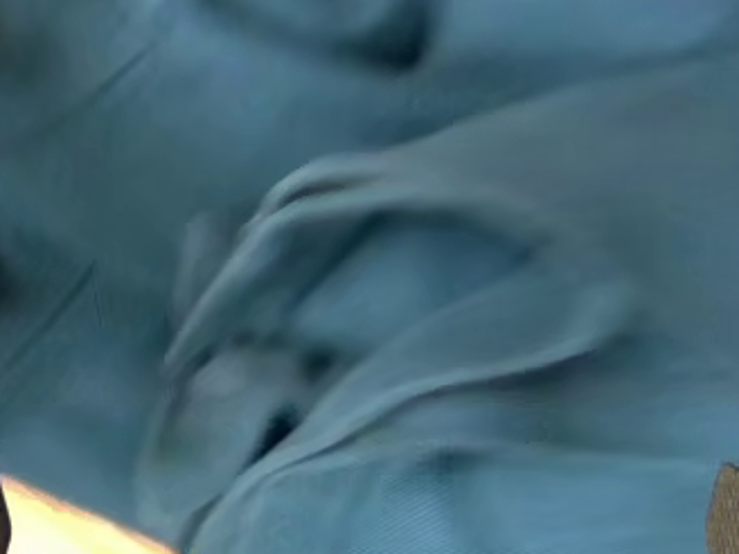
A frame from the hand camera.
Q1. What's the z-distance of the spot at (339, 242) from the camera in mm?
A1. ~169 mm

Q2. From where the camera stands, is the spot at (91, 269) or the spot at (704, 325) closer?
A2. the spot at (704, 325)

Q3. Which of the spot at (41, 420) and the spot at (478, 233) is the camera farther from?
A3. the spot at (41, 420)

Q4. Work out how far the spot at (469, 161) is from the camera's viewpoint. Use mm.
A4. ~163 mm

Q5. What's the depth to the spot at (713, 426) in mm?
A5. ~166 mm

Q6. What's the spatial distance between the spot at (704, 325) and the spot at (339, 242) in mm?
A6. ~83 mm

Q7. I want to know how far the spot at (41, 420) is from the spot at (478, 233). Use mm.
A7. ~141 mm

